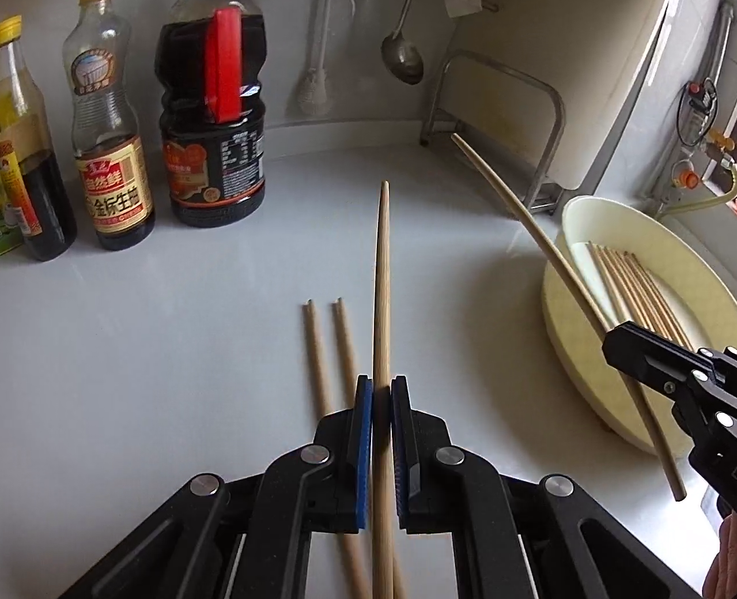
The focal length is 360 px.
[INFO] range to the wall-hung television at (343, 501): Not in view
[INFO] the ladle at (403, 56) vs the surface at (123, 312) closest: The surface at (123, 312)
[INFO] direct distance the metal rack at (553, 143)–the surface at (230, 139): 326 millimeters
